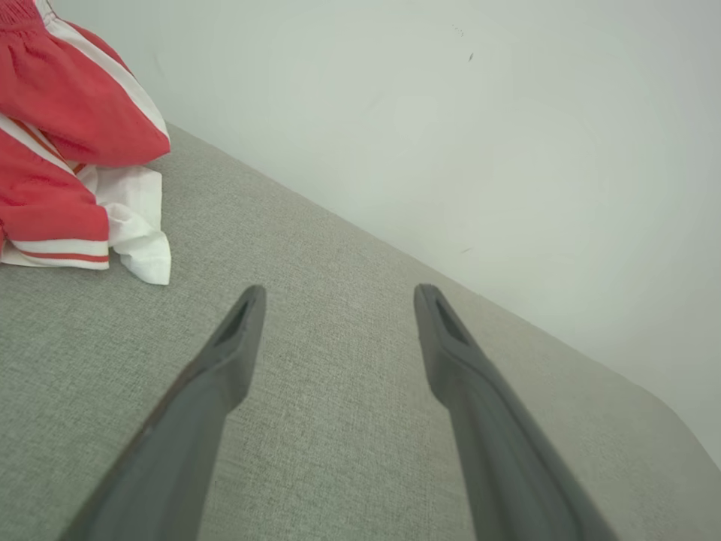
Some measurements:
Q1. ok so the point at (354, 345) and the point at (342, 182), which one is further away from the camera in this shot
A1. point at (342, 182)

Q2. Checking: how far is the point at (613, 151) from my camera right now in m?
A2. 0.588

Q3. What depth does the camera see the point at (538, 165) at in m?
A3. 0.600

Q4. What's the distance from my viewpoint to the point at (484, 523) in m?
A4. 0.063

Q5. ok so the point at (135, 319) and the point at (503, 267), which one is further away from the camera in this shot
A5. point at (503, 267)

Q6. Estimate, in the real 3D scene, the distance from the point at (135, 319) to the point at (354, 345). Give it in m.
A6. 0.152

